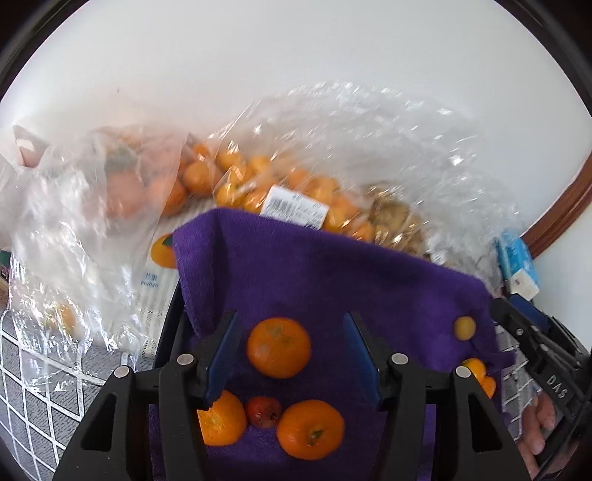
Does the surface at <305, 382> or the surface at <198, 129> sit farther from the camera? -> The surface at <198, 129> is the farther one.
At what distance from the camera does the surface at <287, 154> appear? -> 8.3 inches.
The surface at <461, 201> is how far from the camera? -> It's 9.2 inches away.
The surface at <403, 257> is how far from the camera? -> Around 7.8 inches.
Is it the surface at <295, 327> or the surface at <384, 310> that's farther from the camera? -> I think the surface at <384, 310>.
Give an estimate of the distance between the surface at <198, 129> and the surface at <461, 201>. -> Just about 13.6 inches.
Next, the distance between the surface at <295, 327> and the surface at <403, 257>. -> Looks like 4.9 inches.
